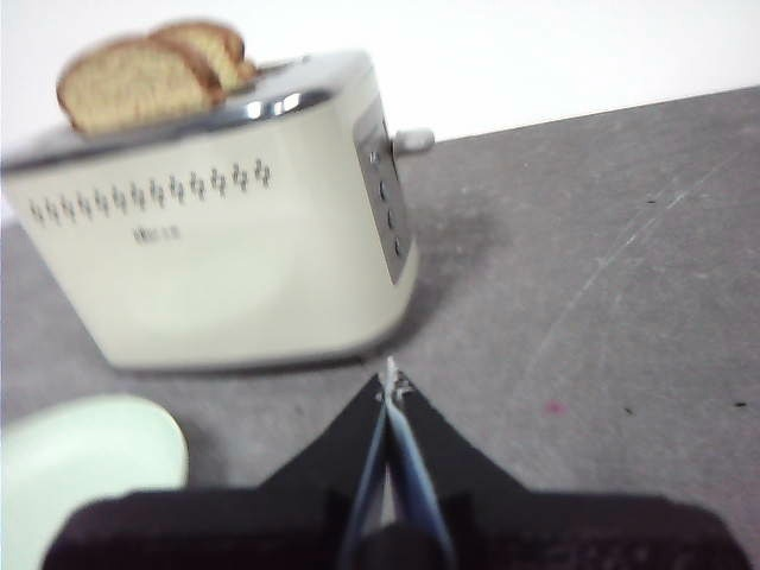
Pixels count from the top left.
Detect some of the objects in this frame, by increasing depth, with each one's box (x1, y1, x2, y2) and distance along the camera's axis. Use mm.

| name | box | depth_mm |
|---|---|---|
| cream toaster | [2, 52, 419, 368] | 313 |
| bread slice | [57, 38, 224, 134] | 318 |
| pale green plate | [0, 395, 188, 570] | 349 |
| bread slice | [151, 21, 256, 91] | 360 |

